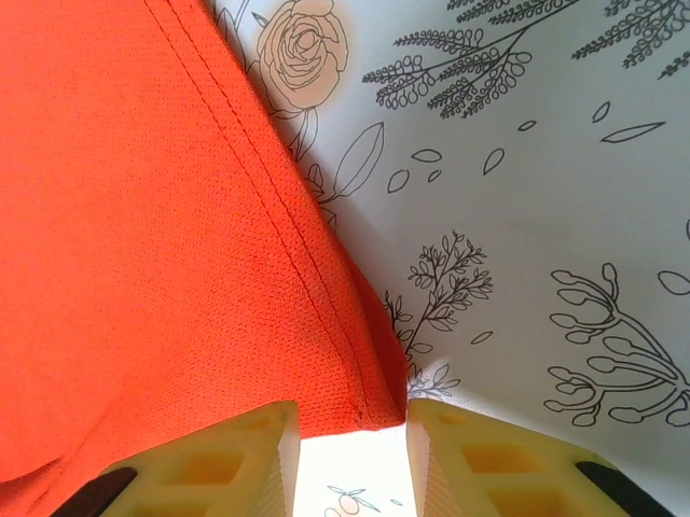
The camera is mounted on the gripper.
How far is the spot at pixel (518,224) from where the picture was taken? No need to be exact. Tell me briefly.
Maybe 9 centimeters.
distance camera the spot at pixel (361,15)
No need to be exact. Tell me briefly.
The depth is 9 centimeters.
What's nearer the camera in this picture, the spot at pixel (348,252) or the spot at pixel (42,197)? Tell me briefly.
The spot at pixel (348,252), I think.
